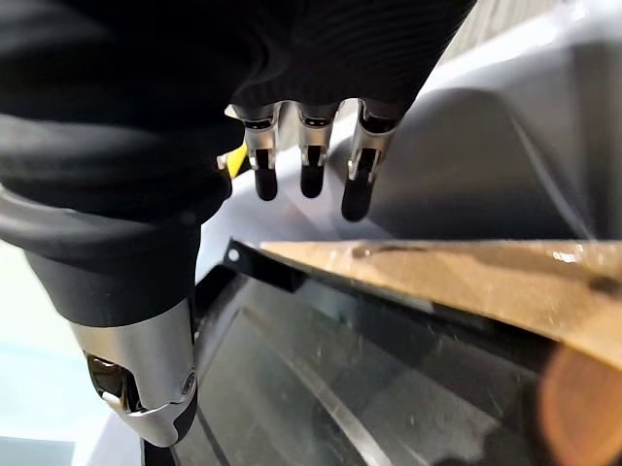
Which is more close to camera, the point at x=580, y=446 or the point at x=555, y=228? The point at x=580, y=446.
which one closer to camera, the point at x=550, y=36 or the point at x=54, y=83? The point at x=54, y=83.
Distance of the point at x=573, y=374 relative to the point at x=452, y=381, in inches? 1.4 inches.
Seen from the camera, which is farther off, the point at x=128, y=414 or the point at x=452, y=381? The point at x=452, y=381.
